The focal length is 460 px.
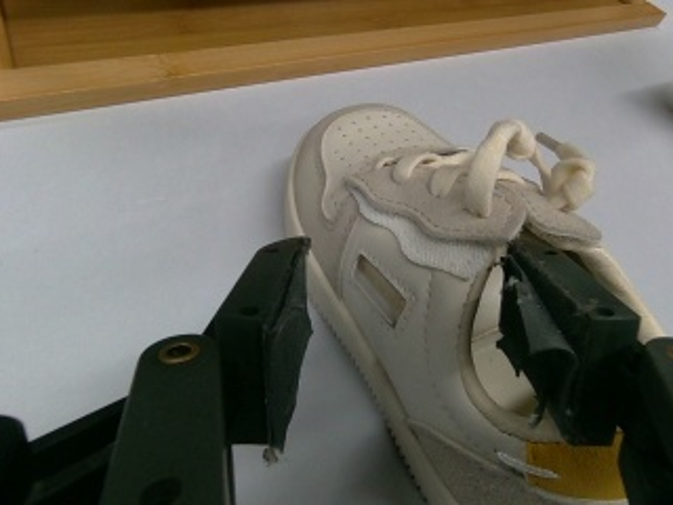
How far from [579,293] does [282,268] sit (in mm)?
54

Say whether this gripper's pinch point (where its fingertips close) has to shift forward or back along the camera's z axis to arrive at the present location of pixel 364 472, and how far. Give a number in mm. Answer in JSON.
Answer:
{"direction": "forward", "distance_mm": 22}

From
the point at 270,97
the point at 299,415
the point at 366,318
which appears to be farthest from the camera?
the point at 270,97

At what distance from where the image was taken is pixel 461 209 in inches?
3.77

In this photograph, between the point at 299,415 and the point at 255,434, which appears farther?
the point at 299,415

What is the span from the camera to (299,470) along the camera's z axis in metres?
0.132

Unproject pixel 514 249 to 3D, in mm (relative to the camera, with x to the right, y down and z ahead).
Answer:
(36, -1, 90)

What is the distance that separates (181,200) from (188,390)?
0.437 ft

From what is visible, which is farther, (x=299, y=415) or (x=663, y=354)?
(x=299, y=415)

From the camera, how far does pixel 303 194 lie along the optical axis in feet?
0.524

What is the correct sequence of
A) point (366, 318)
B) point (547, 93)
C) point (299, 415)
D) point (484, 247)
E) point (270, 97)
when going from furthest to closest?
point (547, 93), point (270, 97), point (299, 415), point (366, 318), point (484, 247)

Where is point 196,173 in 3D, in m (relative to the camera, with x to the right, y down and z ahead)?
(-0.057, -0.032, 0.192)

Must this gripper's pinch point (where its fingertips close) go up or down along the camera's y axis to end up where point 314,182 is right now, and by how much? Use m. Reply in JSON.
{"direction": "up", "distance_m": 0.031}

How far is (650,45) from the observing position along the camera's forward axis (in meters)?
0.332

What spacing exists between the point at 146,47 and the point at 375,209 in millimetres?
179

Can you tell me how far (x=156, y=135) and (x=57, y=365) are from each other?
103 millimetres

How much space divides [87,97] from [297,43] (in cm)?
10.5

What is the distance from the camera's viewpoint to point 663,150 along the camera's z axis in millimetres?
254

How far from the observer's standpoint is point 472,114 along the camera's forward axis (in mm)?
245

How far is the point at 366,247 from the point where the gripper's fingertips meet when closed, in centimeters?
1.3

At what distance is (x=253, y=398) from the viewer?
0.241 feet

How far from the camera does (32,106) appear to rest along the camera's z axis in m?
0.195

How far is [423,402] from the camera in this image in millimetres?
99

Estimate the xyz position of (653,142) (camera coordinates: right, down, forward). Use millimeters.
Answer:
(188, -66, 257)

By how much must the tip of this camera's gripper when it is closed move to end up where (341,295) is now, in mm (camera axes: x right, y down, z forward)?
(-16, 5, 20)

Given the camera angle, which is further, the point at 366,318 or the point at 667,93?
the point at 667,93

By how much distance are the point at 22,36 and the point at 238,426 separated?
0.231m
